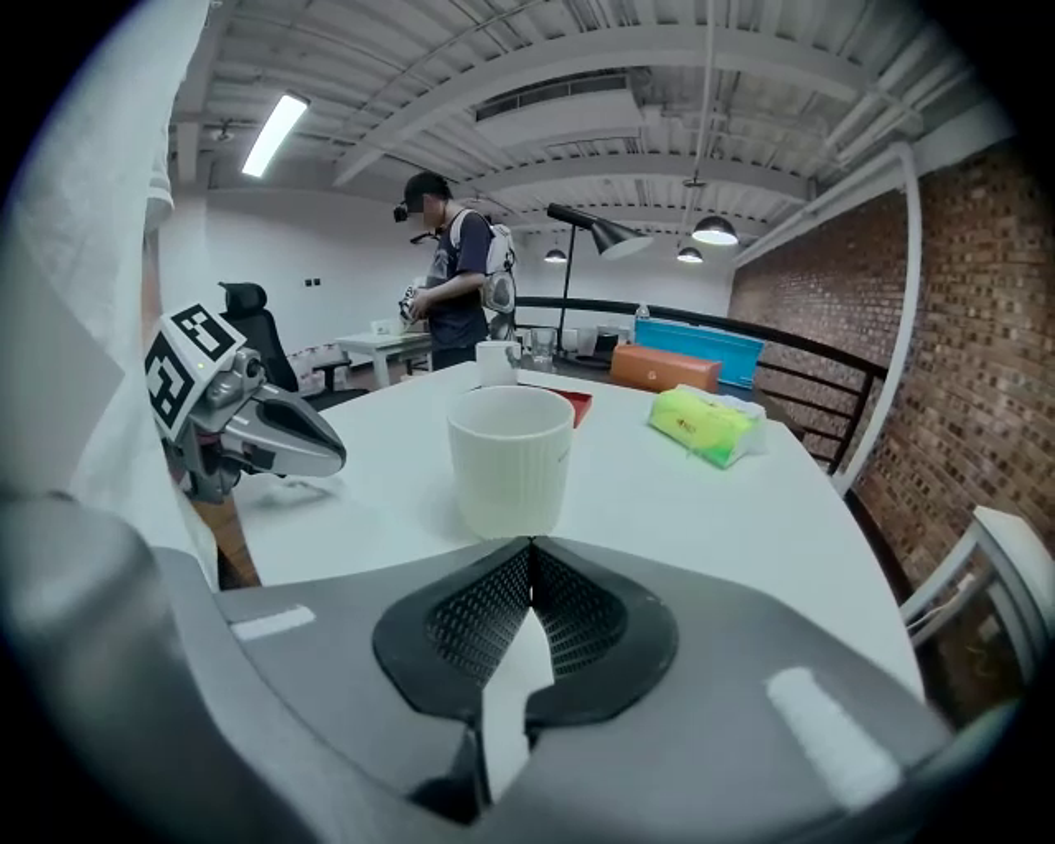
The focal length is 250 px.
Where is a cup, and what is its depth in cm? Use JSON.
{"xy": [497, 464], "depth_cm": 14.1}
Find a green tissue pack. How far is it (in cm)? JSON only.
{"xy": [722, 429], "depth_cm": 26.2}
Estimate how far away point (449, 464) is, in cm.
26.9
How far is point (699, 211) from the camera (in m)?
3.277
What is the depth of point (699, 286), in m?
4.537
